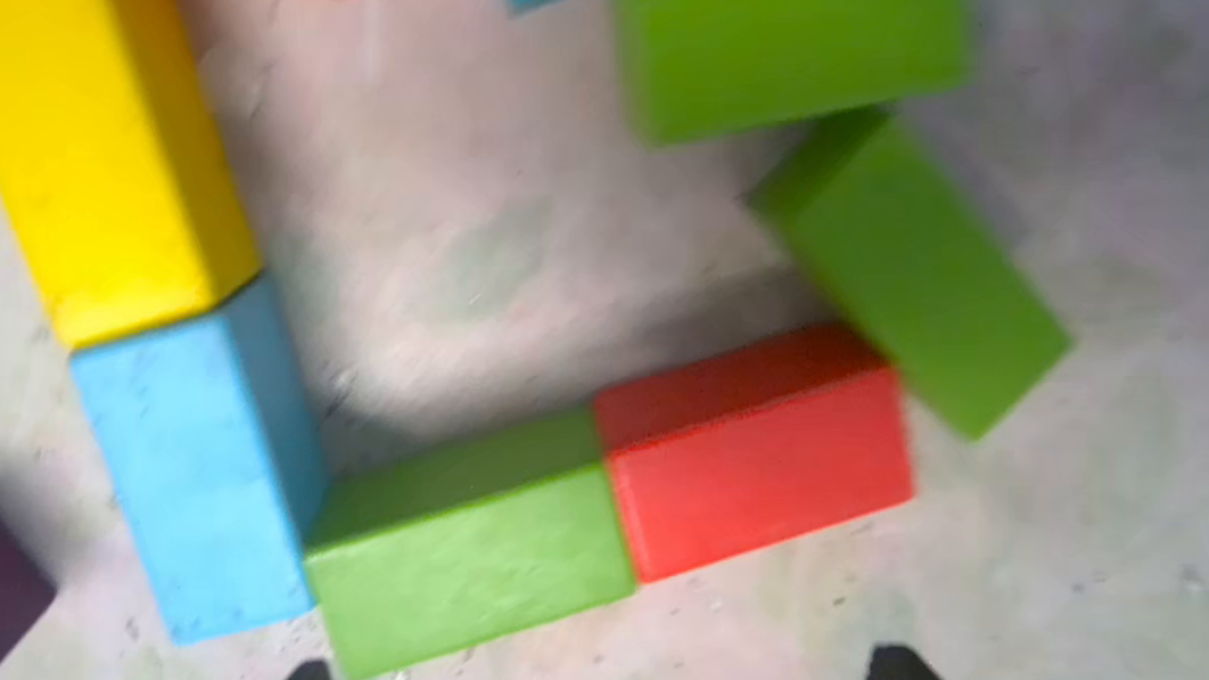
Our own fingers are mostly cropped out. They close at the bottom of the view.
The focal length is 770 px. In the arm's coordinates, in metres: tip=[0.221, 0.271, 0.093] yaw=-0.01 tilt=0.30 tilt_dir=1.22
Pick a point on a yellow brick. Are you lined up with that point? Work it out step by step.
Yellow brick: pixel (65, 47)
Where the gripper would land: (554, 441)
Error right in the image ≈ -0.081 m
Error up in the image ≈ 0.071 m
Image right, in the arm's axes = (cos(yaw), sin(yaw)) = (cos(-0.01), sin(-0.01)) = (1.000, -0.010)
Image up, in the arm's axes = (-sin(yaw), cos(yaw)) = (0.010, 1.000)
Move = error right · image right + error up · image up = -0.081 · (1.000, -0.010) + 0.071 · (0.010, 1.000) = (-0.080, 0.072) m
New position = tip + move = (0.221, 0.271) + (-0.080, 0.072) = (0.141, 0.343) m
Length of the move = √((-0.080)² + 0.072²) = 0.108 m
Lined up (within 0.02 m)? 0.108 ≥ 0.02, so no
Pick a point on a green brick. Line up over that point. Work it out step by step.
Green brick: pixel (467, 546)
Where the gripper would land: (554, 441)
Error right in the image ≈ -0.018 m
Error up in the image ≈ -0.017 m
Image right, in the arm's axes = (cos(yaw), sin(yaw)) = (cos(-0.01), sin(-0.01)) = (1.000, -0.010)
Image up, in the arm's axes = (-sin(yaw), cos(yaw)) = (0.010, 1.000)
Move = error right · image right + error up · image up = -0.018 · (1.000, -0.010) + (-0.017) · (0.010, 1.000) = (-0.018, -0.017) m
New position = tip + move = (0.221, 0.271) + (-0.018, -0.017) = (0.203, 0.254) m
Length of the move = √((-0.018)² + (-0.017)²) = 0.025 m
Already lined up (within 0.02 m)? 0.025 ≥ 0.02, so no
